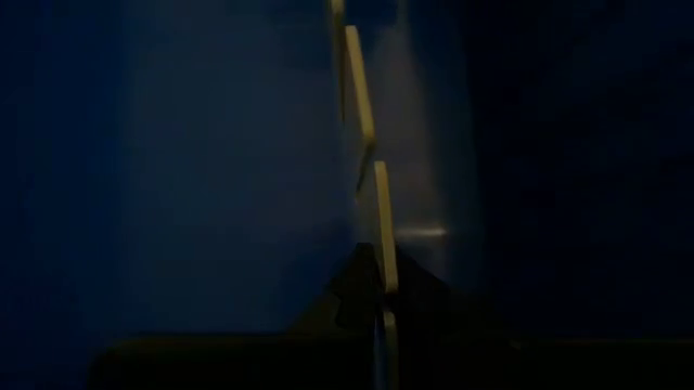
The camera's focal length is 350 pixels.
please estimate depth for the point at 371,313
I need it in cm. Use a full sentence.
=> The distance between the lens and the point at 371,313 is 6.4cm.
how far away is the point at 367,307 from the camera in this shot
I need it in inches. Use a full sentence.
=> Looking through the camera, the point at 367,307 is about 2.6in away.
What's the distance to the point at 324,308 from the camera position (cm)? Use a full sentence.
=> In this image, the depth of the point at 324,308 is roughly 6.5cm.
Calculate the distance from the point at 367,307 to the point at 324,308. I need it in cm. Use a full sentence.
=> The Euclidean distance from the point at 367,307 to the point at 324,308 measures 0.8cm.
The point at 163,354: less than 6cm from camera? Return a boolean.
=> true
